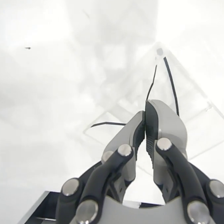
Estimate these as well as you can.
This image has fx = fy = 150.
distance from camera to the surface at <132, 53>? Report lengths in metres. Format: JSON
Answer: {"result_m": 0.125}
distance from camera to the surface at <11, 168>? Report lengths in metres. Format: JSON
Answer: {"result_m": 0.251}
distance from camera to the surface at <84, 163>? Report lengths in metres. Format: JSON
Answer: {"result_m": 0.223}
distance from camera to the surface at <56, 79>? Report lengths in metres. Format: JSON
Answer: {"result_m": 0.154}
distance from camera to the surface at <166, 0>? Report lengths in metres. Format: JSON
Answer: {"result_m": 0.098}
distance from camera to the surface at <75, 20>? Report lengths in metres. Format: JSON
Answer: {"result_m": 0.121}
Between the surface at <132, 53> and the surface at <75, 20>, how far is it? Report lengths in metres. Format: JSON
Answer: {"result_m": 0.049}
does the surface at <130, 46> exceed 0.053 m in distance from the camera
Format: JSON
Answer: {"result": true}
